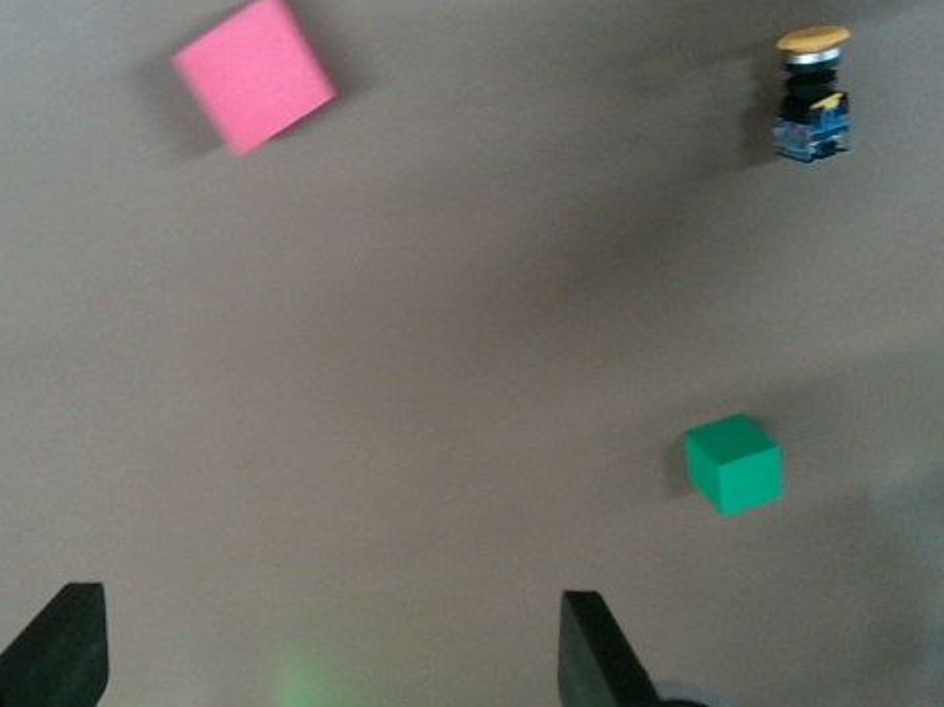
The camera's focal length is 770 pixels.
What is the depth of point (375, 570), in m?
0.615
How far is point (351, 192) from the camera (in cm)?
48.8
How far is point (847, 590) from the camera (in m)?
0.720
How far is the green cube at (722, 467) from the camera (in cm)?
58.4
